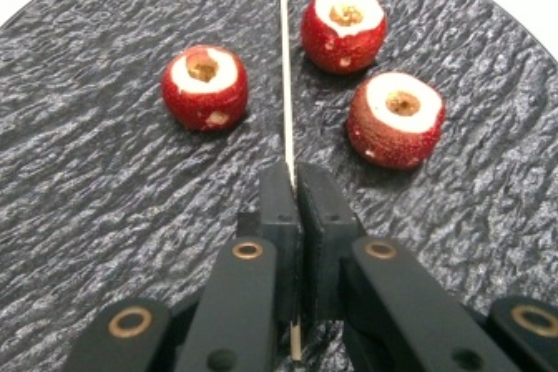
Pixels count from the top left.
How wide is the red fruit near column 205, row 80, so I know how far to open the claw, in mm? 27 mm
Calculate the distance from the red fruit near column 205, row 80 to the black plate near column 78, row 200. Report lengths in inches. 2.1 in
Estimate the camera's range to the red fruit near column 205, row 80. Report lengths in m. 0.116 m
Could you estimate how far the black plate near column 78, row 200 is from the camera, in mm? 108 mm
